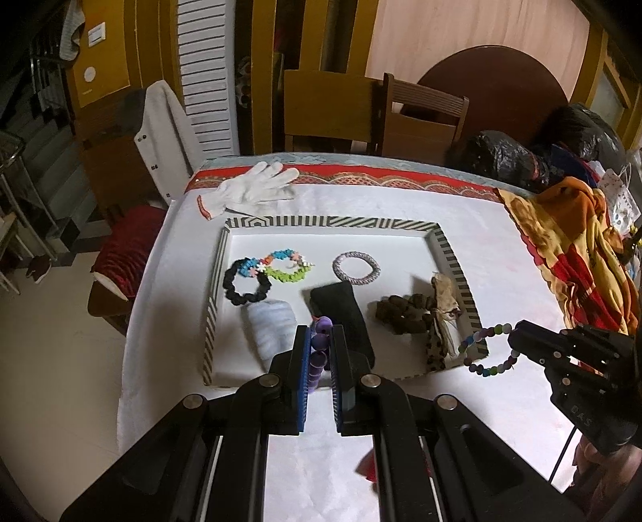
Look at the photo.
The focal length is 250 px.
### Not the pixel distance, the real one: how far is the leopard bow at 441,321 from the red pouch at 367,468?
19.1 cm

### Nearer to camera: the red pouch at 367,468, or the spot at pixel 176,220?
the red pouch at 367,468

### In terms of depth, which comes first from the camera: the brown scrunchie at 403,315 or the striped tray at 453,257?
the brown scrunchie

